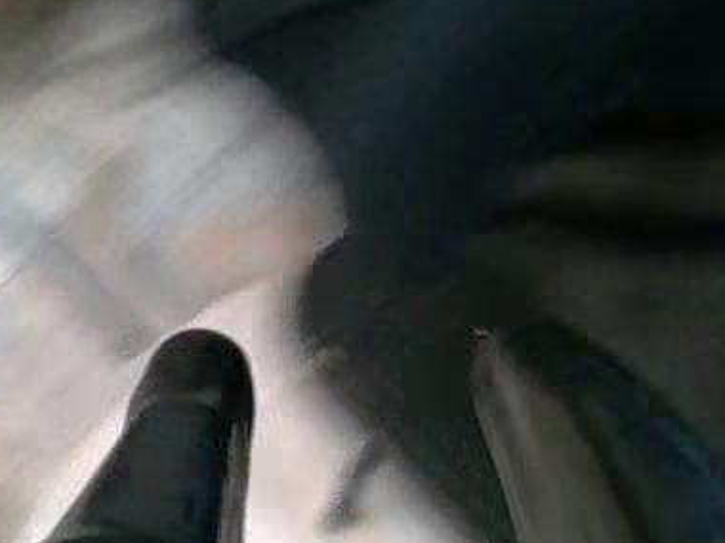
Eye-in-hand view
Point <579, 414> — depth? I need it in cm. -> Around 7.6 cm.
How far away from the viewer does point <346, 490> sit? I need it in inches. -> Depth: 31.3 in.
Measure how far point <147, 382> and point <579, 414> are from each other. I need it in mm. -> ~51 mm
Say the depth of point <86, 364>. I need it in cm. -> Around 94.1 cm.
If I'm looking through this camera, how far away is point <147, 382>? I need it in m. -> Looks like 0.093 m.
